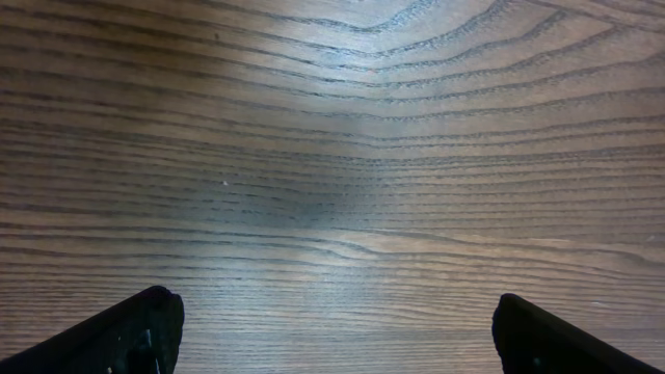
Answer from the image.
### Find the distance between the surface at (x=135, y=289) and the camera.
17.1 cm

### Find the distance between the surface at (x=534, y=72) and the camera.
16.2 cm

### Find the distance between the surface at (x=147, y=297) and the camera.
8.4 cm

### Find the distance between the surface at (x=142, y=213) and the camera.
15.6 cm

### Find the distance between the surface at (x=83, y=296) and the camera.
16.8 cm

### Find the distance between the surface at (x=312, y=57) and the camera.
14.3 cm

